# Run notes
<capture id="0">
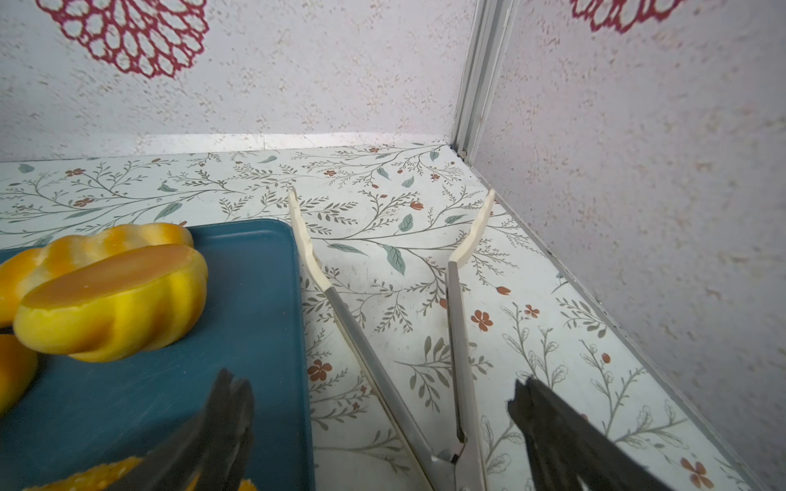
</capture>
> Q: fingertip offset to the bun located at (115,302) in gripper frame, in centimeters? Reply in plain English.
Relative to the jaws and in their own frame, the bun located at (115,302) is 13.3cm to the left, 0.1cm up and 4.7cm forward.
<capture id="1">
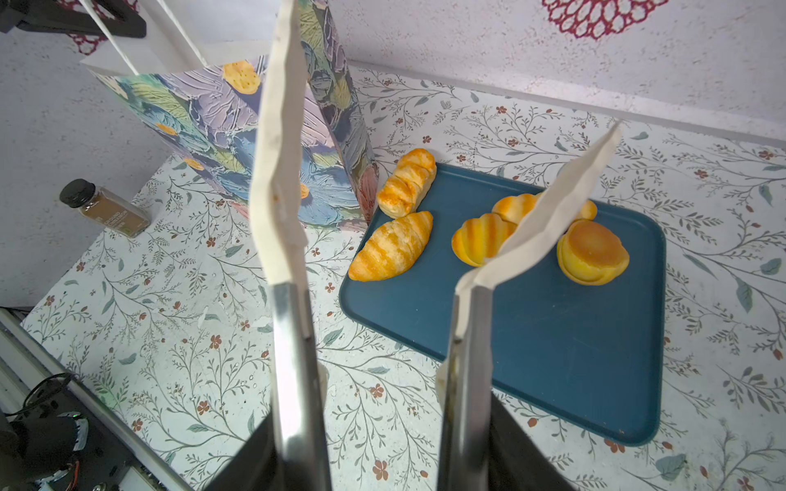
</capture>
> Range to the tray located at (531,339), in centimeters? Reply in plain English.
The estimated depth of the tray located at (531,339) from the camera is 33.4cm.
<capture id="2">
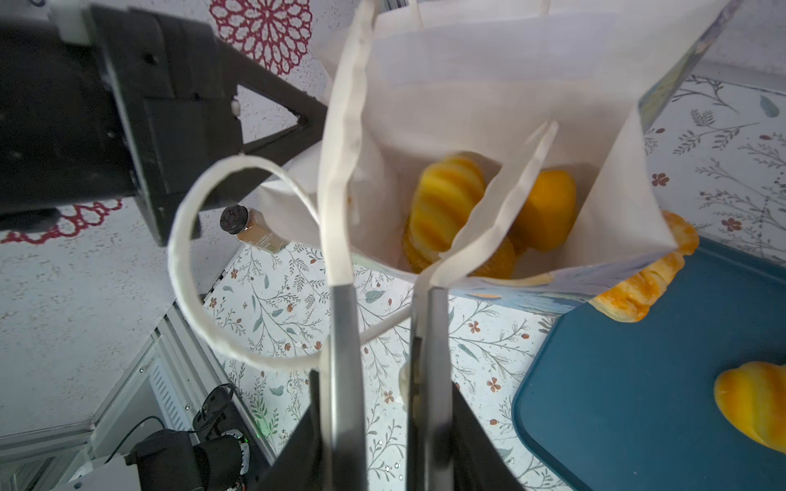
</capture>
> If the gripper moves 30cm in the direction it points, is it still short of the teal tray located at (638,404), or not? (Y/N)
N
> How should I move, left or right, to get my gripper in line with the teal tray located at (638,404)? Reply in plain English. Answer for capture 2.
In the photo, the teal tray located at (638,404) is found to the right of the gripper.
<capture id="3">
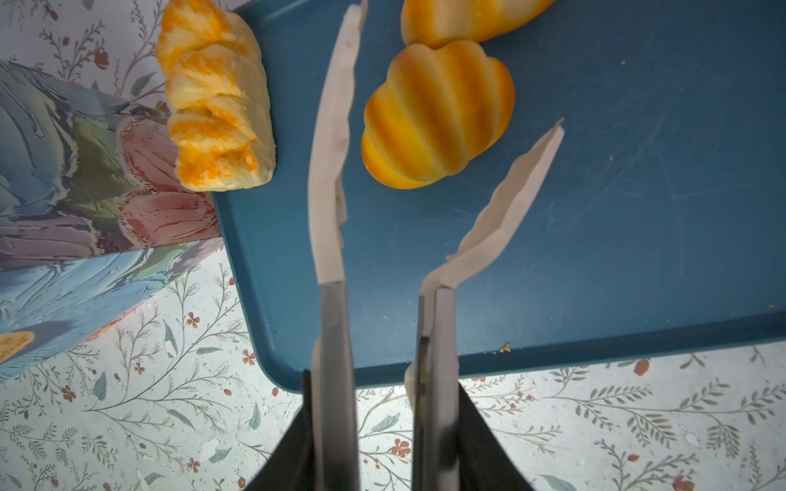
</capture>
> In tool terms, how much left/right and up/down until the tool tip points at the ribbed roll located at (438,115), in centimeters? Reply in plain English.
Centering the claw on the ribbed roll located at (438,115) means moving it 2.5cm to the right and 7.8cm up.
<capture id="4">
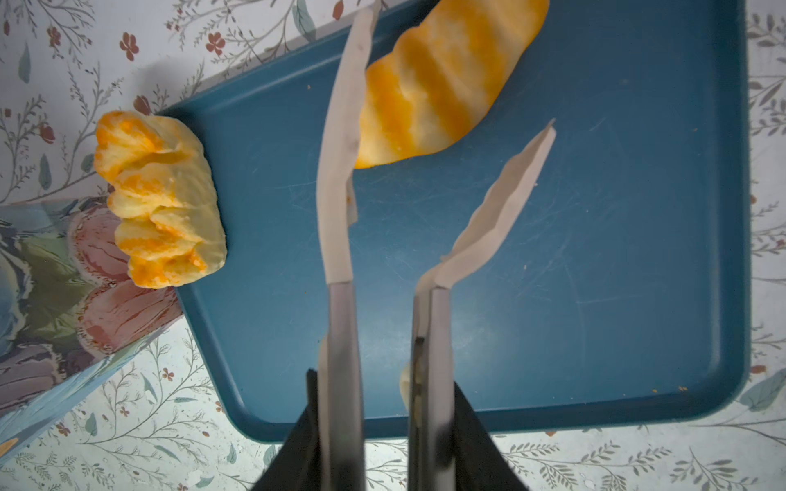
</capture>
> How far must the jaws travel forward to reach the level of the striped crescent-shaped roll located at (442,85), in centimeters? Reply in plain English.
The approach-axis offset between the TCP and the striped crescent-shaped roll located at (442,85) is 9.0cm.
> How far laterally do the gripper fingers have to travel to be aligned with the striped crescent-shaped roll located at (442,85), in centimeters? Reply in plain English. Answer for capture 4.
The TCP must translate sideways to align with the striped crescent-shaped roll located at (442,85), by 2.7cm to the right.
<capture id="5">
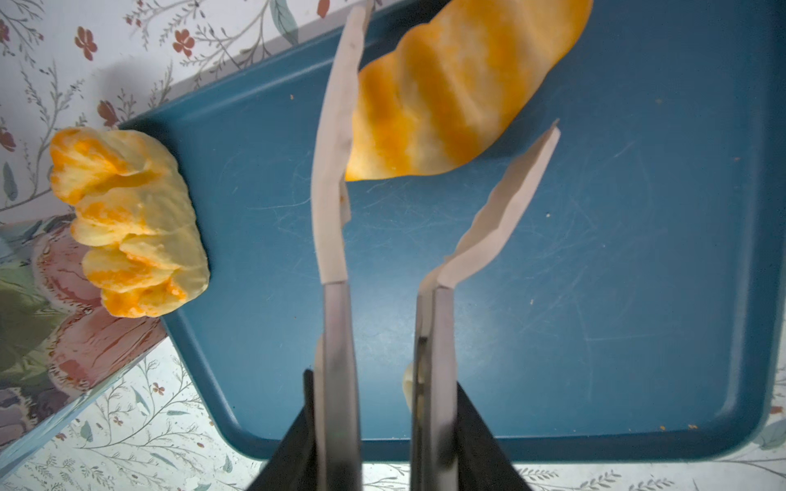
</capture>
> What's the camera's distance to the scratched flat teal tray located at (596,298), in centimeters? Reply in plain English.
Relative to the camera, the scratched flat teal tray located at (596,298) sits at a depth of 15.7cm.
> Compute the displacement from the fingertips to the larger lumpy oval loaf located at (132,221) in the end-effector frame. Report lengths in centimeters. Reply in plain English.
Expressed in the hand's own frame, the displacement to the larger lumpy oval loaf located at (132,221) is 14.5cm to the left, 2.6cm up and 8.3cm forward.
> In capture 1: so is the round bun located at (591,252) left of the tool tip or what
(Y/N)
N
